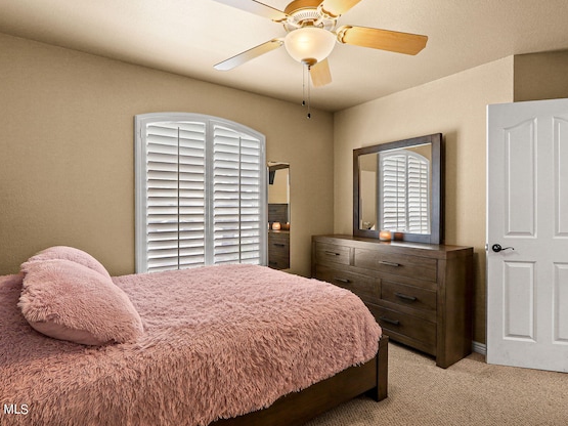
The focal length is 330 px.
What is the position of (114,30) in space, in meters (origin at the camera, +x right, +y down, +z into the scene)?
(-1.24, -1.33, 2.39)

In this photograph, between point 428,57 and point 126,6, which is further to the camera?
point 428,57

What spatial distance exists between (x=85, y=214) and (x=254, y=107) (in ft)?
6.73

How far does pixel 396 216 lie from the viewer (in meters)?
3.65

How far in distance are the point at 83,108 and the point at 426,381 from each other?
137 inches

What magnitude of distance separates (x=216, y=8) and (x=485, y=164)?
8.38ft

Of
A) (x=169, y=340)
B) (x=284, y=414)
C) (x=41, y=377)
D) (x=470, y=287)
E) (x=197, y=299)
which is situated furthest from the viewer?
(x=470, y=287)

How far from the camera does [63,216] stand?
106 inches

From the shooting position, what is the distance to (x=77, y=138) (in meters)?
2.74

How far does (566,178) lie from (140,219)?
3562mm

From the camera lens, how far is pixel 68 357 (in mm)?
1227

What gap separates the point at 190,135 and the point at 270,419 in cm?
259

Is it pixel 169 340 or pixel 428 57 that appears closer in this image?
pixel 169 340

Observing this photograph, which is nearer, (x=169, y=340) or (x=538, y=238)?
(x=169, y=340)

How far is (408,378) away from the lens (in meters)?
2.50

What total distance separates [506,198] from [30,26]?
12.7 ft

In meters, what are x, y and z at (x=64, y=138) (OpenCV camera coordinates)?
(-1.79, -0.61, 2.69)

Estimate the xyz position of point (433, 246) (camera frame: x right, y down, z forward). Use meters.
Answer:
(1.40, 0.31, 3.10)

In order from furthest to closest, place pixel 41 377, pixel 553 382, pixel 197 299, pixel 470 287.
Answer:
pixel 470 287 → pixel 553 382 → pixel 197 299 → pixel 41 377

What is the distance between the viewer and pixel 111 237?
2918mm

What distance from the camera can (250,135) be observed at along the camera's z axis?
3.70 metres

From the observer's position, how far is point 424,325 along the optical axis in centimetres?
286

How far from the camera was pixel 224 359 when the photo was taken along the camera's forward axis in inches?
56.5
